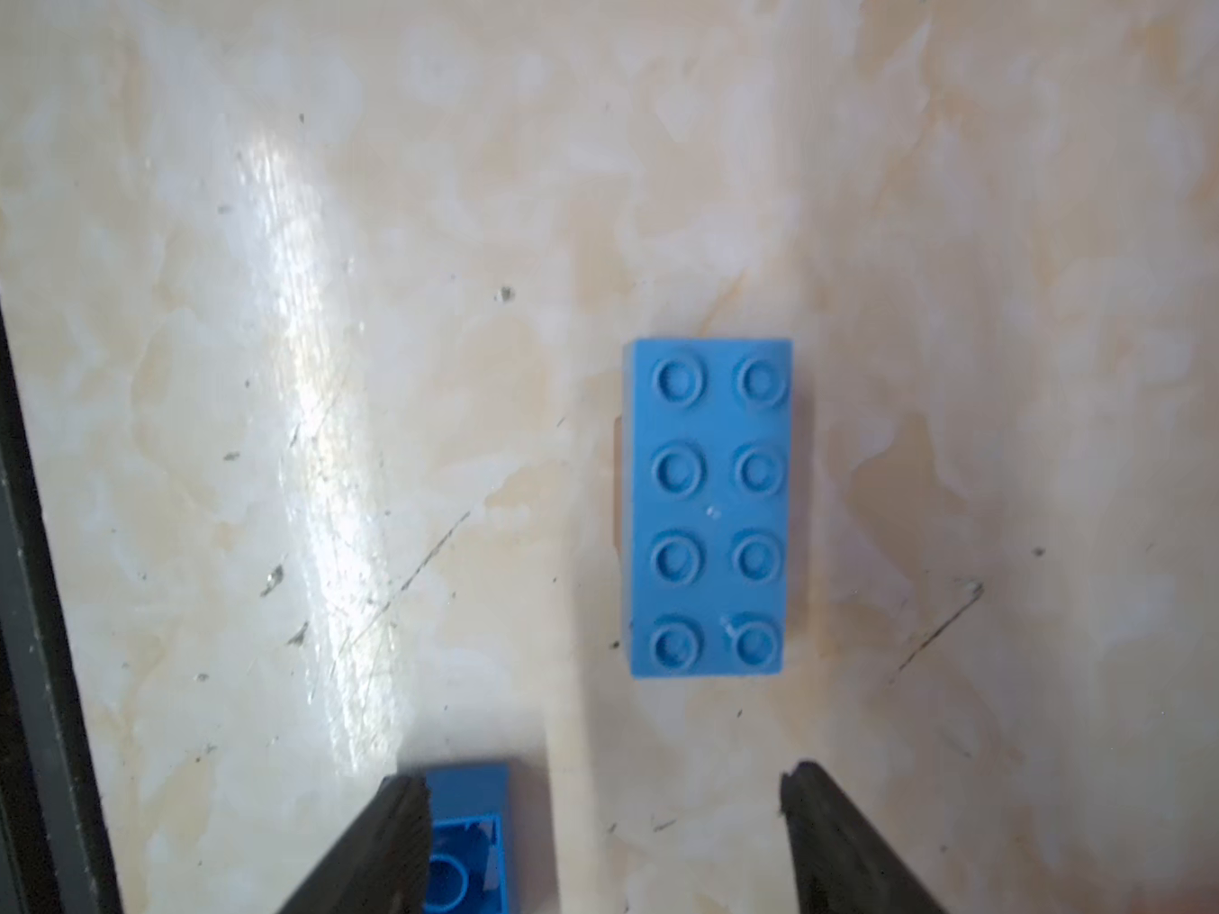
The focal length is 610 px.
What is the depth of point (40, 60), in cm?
13.8
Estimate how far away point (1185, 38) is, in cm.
15.9
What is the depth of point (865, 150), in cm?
15.4
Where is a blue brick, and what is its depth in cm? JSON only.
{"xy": [708, 393], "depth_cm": 11.8}
